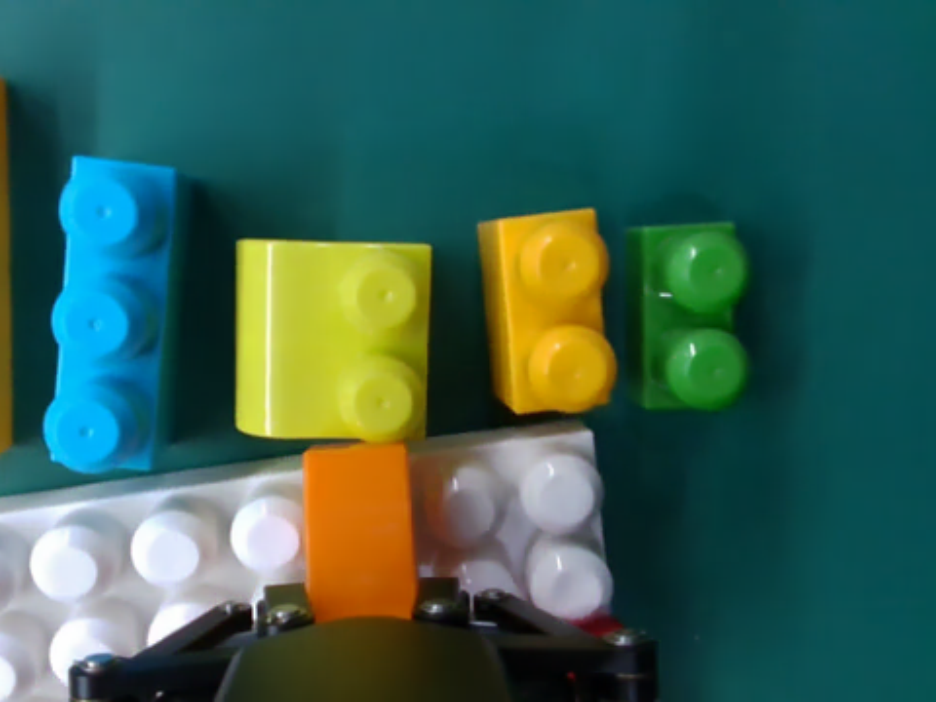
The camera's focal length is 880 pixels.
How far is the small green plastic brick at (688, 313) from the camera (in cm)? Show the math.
True size ≈ 6.2 cm
Edge pixels: (688, 225), (688, 408)
Apparent size = 408 - 225 = 183 px
Distance = focal length * true size / apparent size = 880 * 6.2 / 183 = 29.8 cm
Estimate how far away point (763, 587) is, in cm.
33.9
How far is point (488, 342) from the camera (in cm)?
32.1
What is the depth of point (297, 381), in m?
0.280
